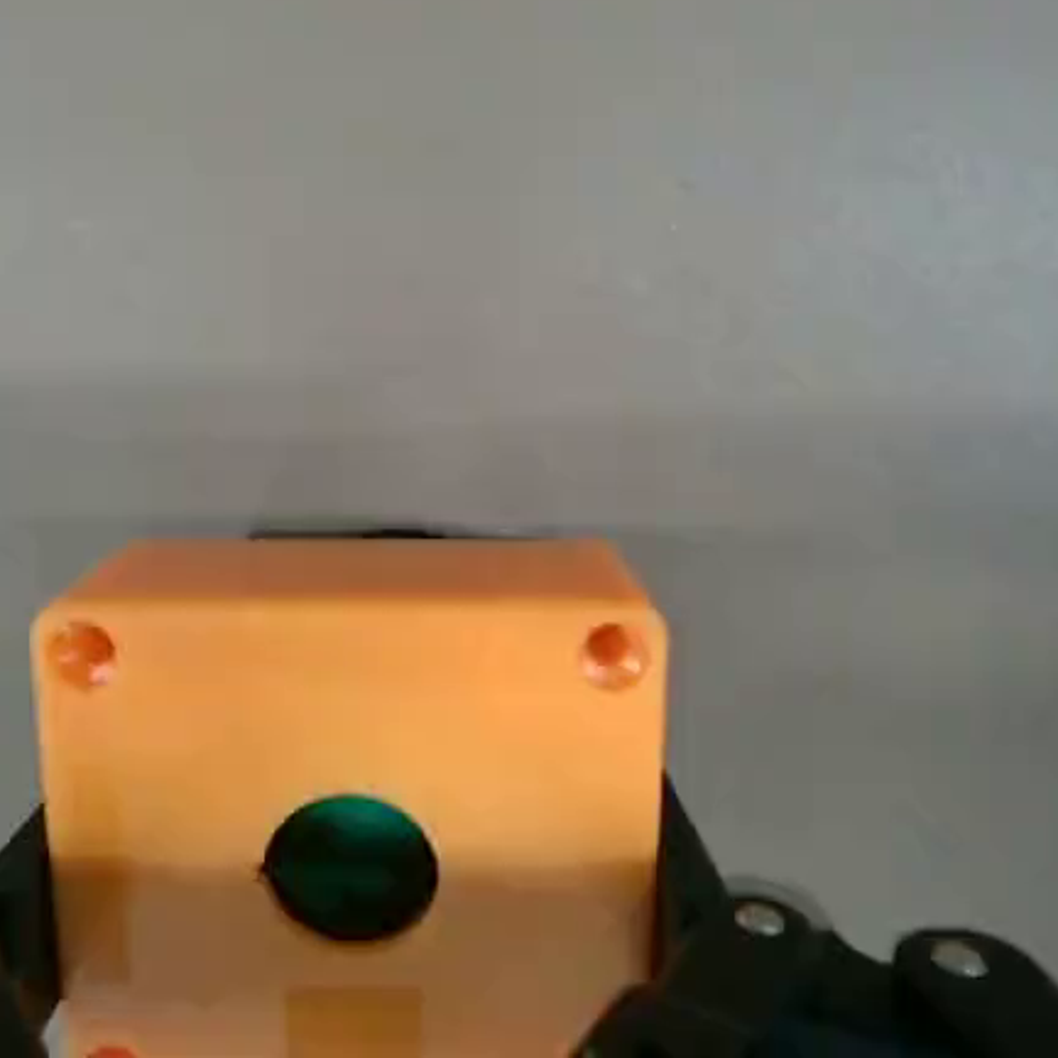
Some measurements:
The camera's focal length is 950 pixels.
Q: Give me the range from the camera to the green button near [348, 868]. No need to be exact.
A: 12 cm.
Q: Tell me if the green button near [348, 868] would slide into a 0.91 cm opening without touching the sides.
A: No.
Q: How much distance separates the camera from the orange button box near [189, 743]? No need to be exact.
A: 12 cm.
